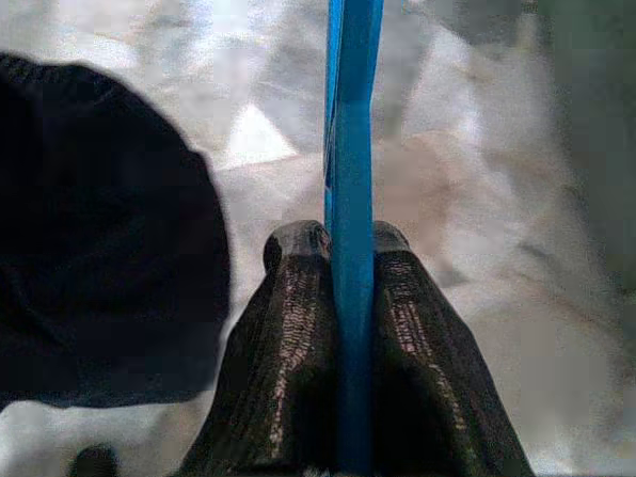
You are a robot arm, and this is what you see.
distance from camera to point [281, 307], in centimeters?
Roughly 6.4 centimeters.
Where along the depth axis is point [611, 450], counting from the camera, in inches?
Roughly 26.4 inches.
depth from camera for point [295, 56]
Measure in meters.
Roughly 0.913 meters.
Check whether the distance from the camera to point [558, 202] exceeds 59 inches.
No.
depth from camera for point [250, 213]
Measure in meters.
Roughly 0.783 meters.
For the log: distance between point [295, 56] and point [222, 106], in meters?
Roughly 0.195 meters.
